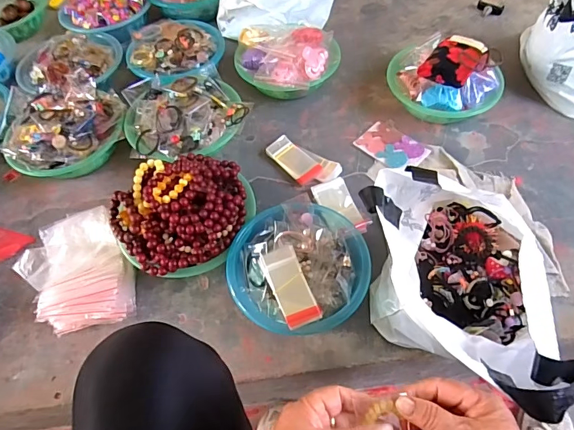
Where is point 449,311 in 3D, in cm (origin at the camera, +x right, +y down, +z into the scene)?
(24.3, 14.5, 61.3)

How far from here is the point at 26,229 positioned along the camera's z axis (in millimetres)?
823

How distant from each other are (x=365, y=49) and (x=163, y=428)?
38.80 inches

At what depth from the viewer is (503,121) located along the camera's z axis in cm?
91.8

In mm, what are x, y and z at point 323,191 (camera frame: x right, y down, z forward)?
(71, -46, 806)

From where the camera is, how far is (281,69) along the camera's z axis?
35.83 inches

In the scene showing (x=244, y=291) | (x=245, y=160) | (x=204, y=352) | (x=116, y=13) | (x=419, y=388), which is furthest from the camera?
(x=116, y=13)

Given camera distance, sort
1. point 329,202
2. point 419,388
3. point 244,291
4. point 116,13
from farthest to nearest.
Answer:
point 116,13 > point 329,202 > point 244,291 > point 419,388

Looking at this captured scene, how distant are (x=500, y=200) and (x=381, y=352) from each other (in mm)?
306

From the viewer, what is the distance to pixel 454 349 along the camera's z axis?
0.49 m

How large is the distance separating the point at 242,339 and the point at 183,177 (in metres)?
0.28

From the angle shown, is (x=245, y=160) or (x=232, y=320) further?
(x=245, y=160)

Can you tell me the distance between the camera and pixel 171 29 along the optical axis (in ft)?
3.31

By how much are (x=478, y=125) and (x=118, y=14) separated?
934 millimetres

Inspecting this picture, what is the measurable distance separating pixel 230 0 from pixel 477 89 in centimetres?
62.4

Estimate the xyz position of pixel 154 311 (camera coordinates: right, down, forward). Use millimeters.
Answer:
(-227, 166, 716)

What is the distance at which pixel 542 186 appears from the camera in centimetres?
81.6

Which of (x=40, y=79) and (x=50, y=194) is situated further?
(x=40, y=79)

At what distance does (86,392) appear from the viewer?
1.339ft

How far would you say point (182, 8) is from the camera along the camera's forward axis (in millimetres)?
1129

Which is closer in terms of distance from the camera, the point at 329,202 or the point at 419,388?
the point at 419,388

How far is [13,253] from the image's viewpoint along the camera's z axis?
787mm

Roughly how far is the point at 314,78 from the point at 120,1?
1.894ft
